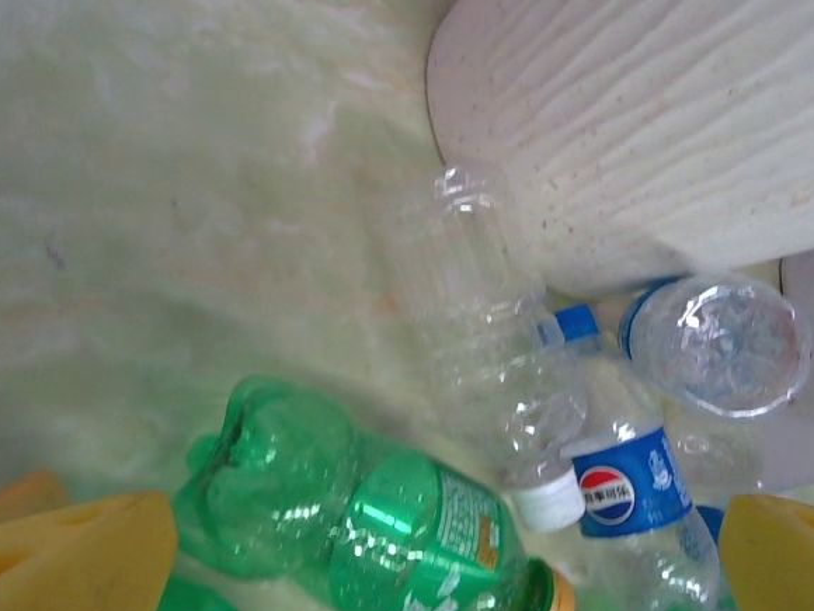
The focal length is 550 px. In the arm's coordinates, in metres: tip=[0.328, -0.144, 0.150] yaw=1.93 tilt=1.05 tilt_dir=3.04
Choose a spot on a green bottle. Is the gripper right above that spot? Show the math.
Green bottle: pixel (369, 526)
Spot straight below the gripper: (267, 504)
Offset right in the picture ≈ 0.031 m
Offset up in the picture ≈ -0.005 m
Picture right, in the arm's axes = (cos(yaw), sin(yaw)) = (cos(1.93), sin(1.93)) = (-0.352, 0.936)
Picture up, in the arm's axes = (-sin(yaw), cos(yaw)) = (-0.936, -0.352)
Move = offset right × picture right + offset up × picture up = 0.031 × (-0.352, 0.936) + (-0.005) × (-0.936, -0.352) = (-0.006, 0.031) m
Goal = tip + move = (0.328, -0.144) + (-0.006, 0.031) = (0.322, -0.113) m
Distance to move = √((-0.006)² + 0.031²) = 0.032 m
Lined up (within 0.02 m)? 0.032 ≥ 0.02, so no
